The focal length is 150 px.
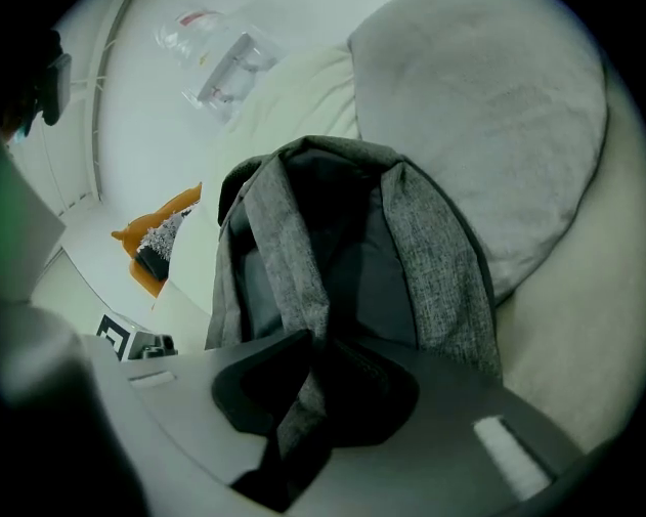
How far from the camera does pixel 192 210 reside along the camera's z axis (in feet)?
1.159

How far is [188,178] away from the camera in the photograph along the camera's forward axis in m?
0.771

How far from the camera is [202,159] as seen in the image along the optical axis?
679 millimetres

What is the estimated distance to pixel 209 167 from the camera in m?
0.279

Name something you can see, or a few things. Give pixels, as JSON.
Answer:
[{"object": "backrest", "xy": [486, 110]}, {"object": "seat cushion", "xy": [568, 334]}]

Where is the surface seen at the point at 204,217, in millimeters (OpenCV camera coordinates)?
(-298, -102, 323)

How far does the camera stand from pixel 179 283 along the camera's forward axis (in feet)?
1.012

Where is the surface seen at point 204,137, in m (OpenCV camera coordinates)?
(-0.661, -0.671, 0.590)

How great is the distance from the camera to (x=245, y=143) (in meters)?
0.206

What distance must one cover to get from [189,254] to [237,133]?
29.8 centimetres

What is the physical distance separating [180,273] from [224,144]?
326 millimetres

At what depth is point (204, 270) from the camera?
0.988ft

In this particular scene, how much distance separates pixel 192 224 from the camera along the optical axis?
32.8 centimetres
